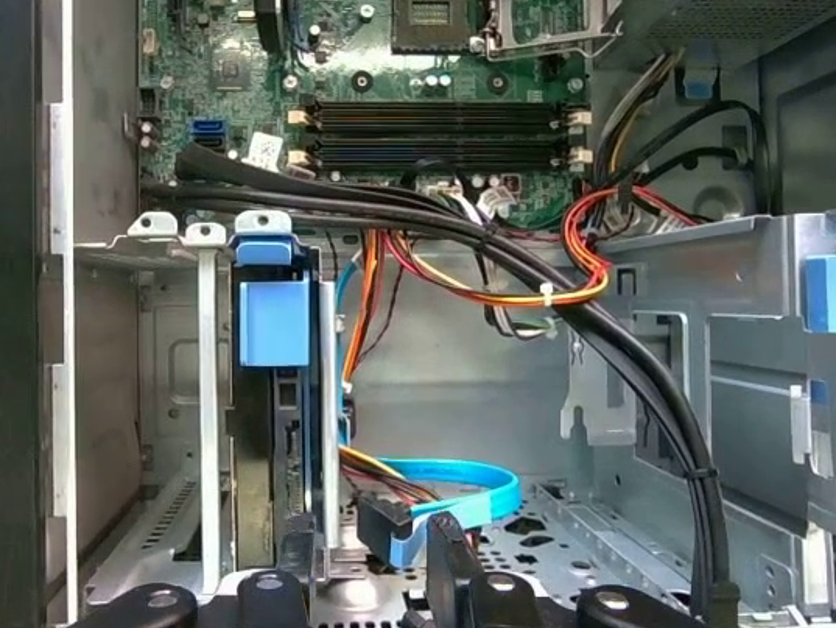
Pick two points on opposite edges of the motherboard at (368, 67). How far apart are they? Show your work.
True size ≈ 24.5 cm
Opposite edges: (141, 66), (586, 69)
Size in pixels = √((586 − 141)² + (69 − 66)²) = 445 px
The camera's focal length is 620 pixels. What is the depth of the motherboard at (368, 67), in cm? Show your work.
Depth = focal length × true size / size in pixels = 620 × 24.5 / 445 = 34.1 cm
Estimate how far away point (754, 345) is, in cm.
21.5
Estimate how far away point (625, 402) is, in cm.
29.7
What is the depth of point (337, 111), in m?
0.33
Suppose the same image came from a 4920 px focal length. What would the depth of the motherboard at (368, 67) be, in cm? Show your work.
Depth = focal length × true size / size in pixels = 4920 × 24.5 / 445 = 270.9 cm
